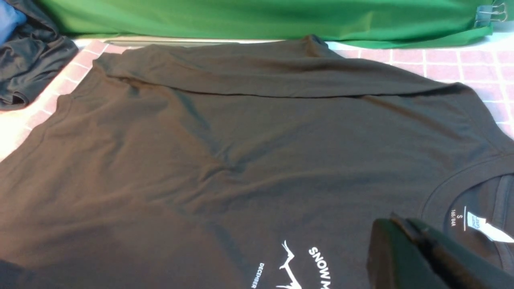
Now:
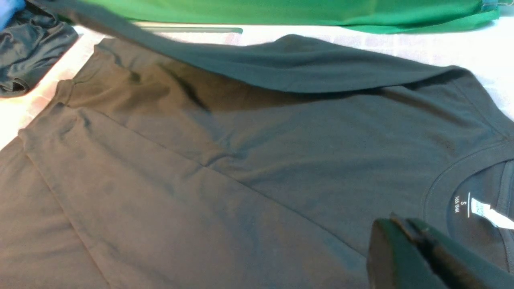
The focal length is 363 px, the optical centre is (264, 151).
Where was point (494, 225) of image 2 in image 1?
[490, 239]
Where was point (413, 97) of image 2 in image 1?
[411, 111]
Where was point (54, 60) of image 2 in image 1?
[53, 73]
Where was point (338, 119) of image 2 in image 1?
[335, 132]
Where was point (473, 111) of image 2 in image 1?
[468, 125]
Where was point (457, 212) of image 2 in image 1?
[453, 225]
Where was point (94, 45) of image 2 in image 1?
[93, 60]
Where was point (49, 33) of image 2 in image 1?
[49, 47]
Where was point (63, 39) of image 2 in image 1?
[63, 53]
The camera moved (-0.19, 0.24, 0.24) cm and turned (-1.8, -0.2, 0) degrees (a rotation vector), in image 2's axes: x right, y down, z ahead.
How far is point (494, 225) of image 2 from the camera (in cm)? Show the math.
Same point in image 1: (490, 239)
Lens distortion: small
With the camera's turn undone = (490, 239) rotated by (1.8, 0.2, 0) degrees = (490, 227)
Parallax in x = 490 - 494 = -4 px, too small to triangulate
Estimated depth: about 35.0 cm
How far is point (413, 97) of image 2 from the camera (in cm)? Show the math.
Same point in image 1: (411, 111)
Lens distortion: small
With the camera's turn undone = (411, 111) rotated by (1.8, 0.2, 0) degrees = (413, 99)
Parallax in y = 99 - 97 = 2 px, too small to triangulate
Estimated depth: about 47.5 cm
